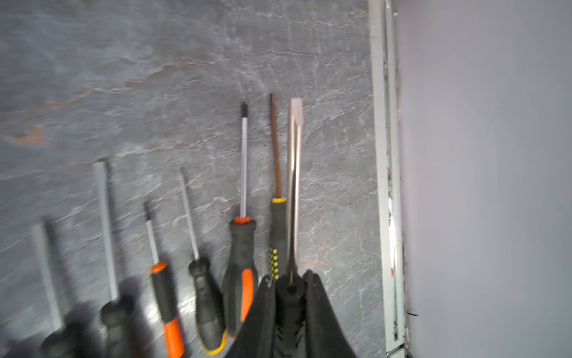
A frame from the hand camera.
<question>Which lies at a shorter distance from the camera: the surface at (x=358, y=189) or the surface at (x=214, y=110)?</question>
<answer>surface at (x=214, y=110)</answer>
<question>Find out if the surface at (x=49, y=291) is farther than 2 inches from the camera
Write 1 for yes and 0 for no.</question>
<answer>1</answer>
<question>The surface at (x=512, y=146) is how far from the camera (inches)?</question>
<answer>9.0</answer>
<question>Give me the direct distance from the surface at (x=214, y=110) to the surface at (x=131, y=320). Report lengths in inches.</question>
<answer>6.7</answer>
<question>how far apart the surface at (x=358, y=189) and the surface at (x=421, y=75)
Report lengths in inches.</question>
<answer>7.6</answer>
